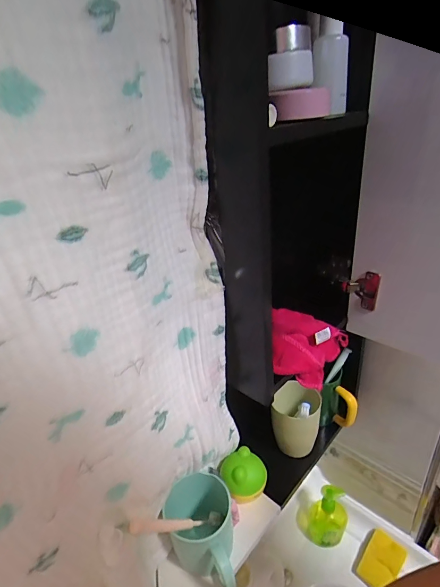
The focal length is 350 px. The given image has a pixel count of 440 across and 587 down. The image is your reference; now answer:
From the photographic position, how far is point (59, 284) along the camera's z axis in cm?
25.5

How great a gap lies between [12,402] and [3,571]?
15.9 cm

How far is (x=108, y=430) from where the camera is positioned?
325mm

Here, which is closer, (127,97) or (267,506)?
(127,97)

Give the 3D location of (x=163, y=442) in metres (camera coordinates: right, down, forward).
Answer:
(-0.063, 0.165, 0.386)

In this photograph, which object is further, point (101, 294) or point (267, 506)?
point (267, 506)

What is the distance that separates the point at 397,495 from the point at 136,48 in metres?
0.868

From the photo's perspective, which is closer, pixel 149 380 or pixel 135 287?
pixel 135 287

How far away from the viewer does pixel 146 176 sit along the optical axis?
1.003 ft

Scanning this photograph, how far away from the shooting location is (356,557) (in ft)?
2.465

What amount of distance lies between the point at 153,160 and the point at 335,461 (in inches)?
30.79

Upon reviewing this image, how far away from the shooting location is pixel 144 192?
305mm

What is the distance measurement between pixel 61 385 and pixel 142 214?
158 mm

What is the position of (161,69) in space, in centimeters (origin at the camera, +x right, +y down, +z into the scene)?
(-4.8, -18.4, 28.6)

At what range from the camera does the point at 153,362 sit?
1.190 feet

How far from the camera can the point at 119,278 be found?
0.296 metres

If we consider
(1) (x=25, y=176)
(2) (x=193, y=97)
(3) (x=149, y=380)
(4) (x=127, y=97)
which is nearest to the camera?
(1) (x=25, y=176)

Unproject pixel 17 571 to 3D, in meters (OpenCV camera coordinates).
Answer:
(-0.178, 0.244, 0.305)

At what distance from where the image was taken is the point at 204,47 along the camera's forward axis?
28.5 cm

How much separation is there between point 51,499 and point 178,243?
0.260 meters

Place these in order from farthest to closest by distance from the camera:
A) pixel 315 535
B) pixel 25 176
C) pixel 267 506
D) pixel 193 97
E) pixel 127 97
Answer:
pixel 315 535, pixel 267 506, pixel 193 97, pixel 127 97, pixel 25 176

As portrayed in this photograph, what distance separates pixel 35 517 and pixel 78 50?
14.29 inches

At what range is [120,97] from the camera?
0.259 meters
